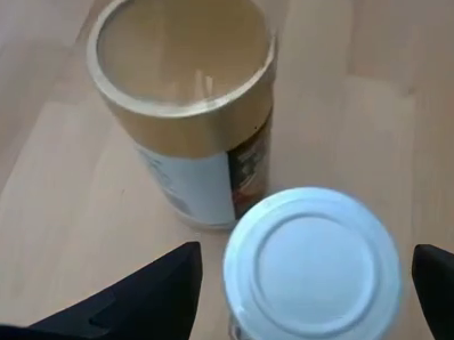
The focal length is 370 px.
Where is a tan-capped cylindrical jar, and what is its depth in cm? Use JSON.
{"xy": [184, 92], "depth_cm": 11.1}
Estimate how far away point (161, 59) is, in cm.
11.6
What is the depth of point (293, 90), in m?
0.241
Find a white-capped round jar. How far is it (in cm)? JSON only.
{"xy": [310, 275], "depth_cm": 8.8}
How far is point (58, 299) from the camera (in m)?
0.189
